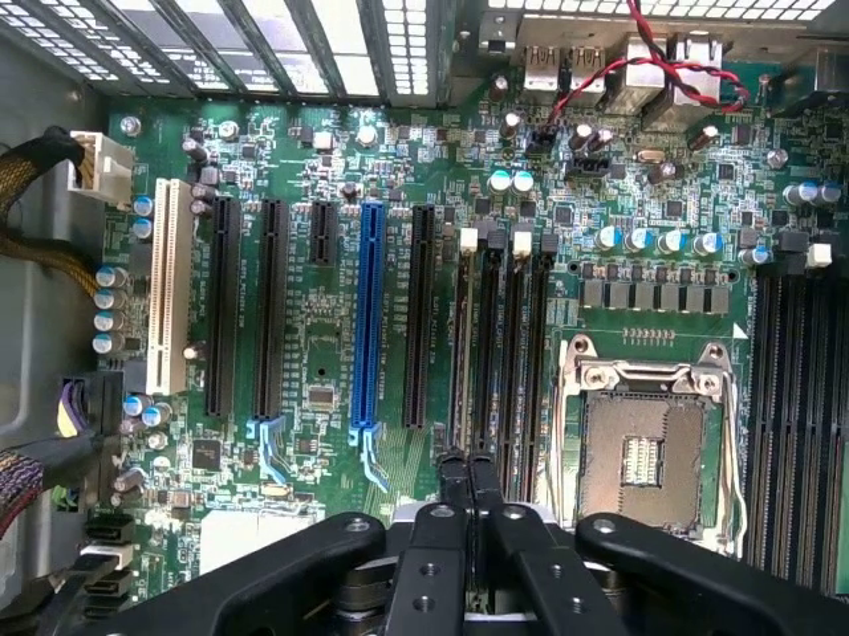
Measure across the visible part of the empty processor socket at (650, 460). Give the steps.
Actual size ~ 4.9 cm
Endpoints: (585, 456), (701, 464)
Apparent size = sqrt((701 - 585)**2 + (464 - 456)**2) = 116 px
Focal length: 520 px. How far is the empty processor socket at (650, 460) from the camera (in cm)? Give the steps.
Depth = focal length * actual size / apparent size = 520 * 4.9 / 116 = 22.0 cm
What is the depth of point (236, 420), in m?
0.22
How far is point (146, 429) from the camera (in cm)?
21.9
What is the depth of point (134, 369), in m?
0.21
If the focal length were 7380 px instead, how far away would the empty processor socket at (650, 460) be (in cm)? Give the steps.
Depth = focal length * actual size / apparent size = 7380 * 4.9 / 116 = 311.7 cm
